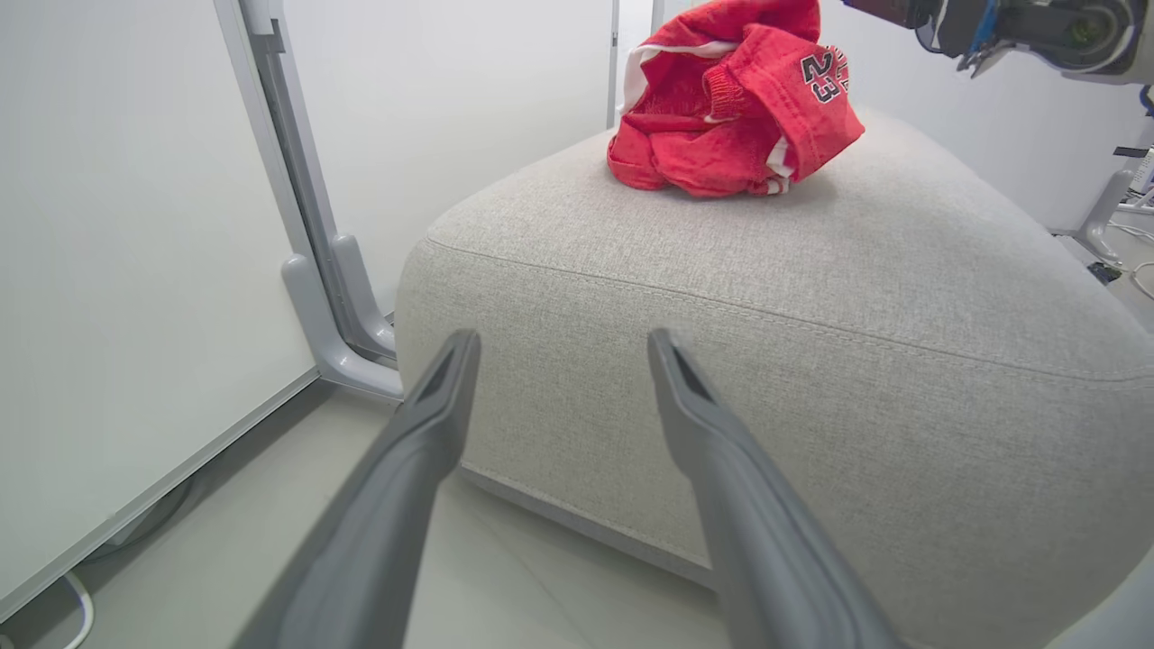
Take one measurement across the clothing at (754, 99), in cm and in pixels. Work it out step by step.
Actual span ≈ 17.4 cm
Endpoints: (624, 99), (848, 99)
Span in pixels = 848 - 624 = 224 px
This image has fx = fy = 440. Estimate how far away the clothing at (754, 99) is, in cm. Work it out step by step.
Distance from the camera = focal length × actual span / span in pixels = 440 × 17.4 / 224 = 34.2 cm
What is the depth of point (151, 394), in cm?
43.8
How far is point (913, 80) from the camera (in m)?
0.910
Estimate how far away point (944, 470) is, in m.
0.241
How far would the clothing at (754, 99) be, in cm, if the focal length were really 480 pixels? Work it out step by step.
Distance from the camera = focal length × actual span / span in pixels = 480 × 17.4 / 224 = 37.3 cm
